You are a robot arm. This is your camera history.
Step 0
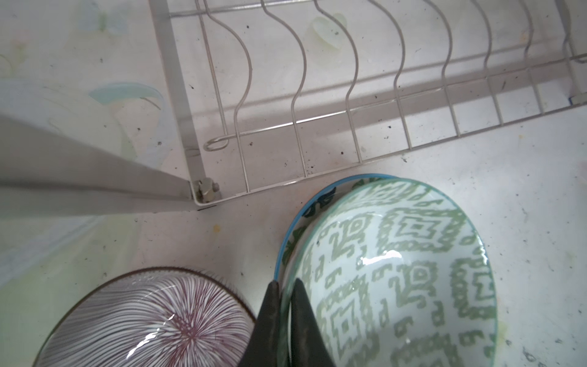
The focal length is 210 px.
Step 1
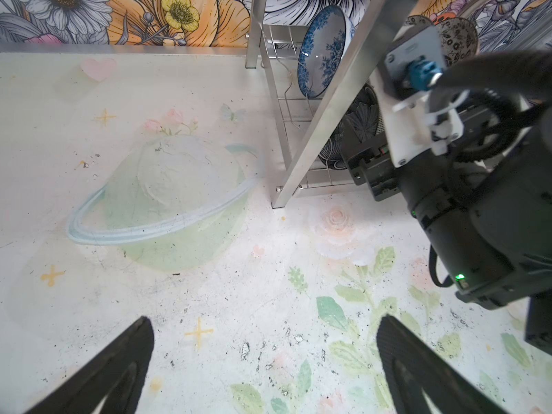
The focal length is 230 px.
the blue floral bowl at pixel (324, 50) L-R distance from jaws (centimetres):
10.4 right
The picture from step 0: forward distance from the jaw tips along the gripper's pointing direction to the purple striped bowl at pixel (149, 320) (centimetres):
2.2
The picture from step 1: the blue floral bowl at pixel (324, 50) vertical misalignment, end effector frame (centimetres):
12.3 up
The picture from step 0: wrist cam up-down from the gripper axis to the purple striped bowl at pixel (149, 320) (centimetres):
5.3 down
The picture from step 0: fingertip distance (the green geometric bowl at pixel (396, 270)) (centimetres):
8.1
